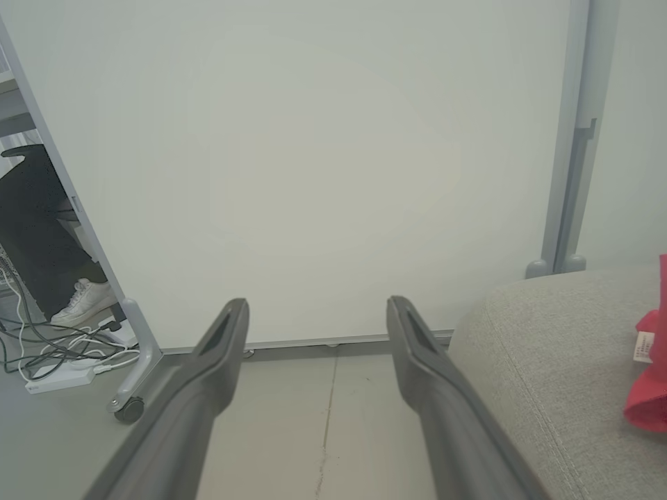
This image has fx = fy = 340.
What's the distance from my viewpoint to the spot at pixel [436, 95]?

approx. 62.9cm

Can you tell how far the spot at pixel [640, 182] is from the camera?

approx. 67.5cm

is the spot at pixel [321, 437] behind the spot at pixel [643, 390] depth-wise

yes

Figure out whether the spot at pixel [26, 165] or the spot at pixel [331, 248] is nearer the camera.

the spot at pixel [331, 248]

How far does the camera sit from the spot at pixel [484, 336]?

approx. 41.9cm

